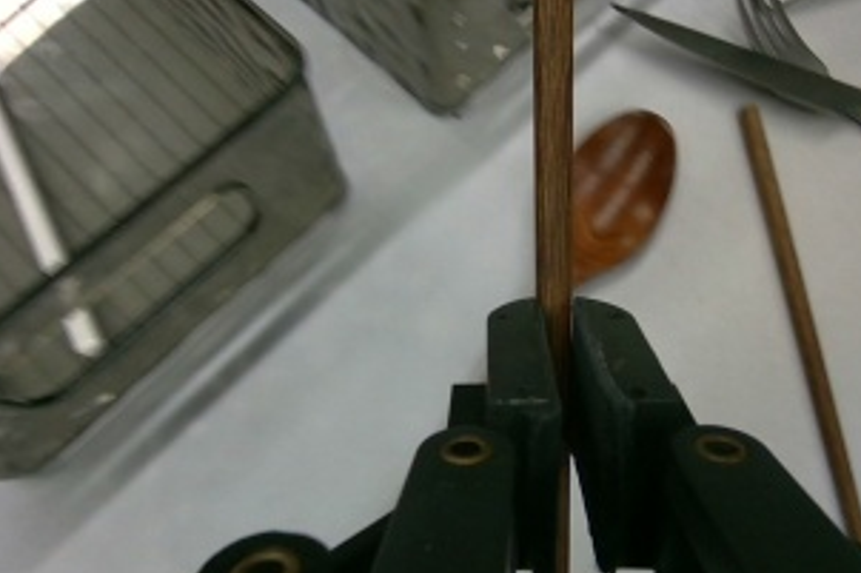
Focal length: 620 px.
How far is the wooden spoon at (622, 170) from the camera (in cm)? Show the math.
Physical size ~ 5.3 cm
Edges: (622, 115), (622, 260)
Size in pixels = 260 - 115 = 145 px
Depth = focal length * physical size / size in pixels = 620 * 5.3 / 145 = 22.7 cm
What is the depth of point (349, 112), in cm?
24.2
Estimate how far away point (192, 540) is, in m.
0.203
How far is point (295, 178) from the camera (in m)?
0.194
